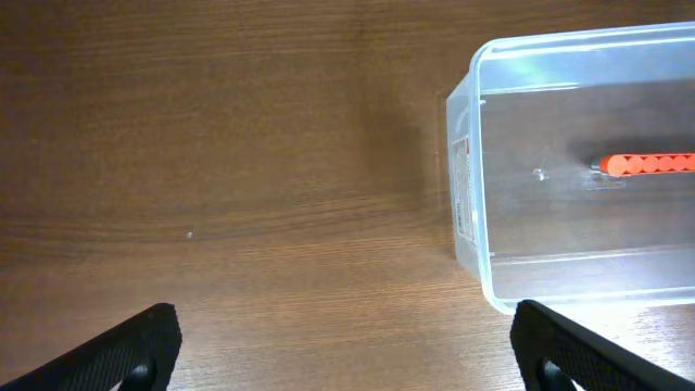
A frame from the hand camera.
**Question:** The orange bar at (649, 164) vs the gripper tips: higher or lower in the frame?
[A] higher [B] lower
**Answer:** [A]

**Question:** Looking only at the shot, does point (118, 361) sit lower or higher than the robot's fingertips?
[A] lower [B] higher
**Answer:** [A]

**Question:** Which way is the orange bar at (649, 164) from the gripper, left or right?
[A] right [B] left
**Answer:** [A]

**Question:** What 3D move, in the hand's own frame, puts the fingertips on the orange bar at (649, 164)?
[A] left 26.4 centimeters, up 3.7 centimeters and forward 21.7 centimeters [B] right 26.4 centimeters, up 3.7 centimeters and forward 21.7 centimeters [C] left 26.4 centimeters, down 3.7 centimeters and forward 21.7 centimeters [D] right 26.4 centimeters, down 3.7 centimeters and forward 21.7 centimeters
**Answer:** [D]

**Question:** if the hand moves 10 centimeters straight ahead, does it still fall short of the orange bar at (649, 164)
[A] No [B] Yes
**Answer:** [B]

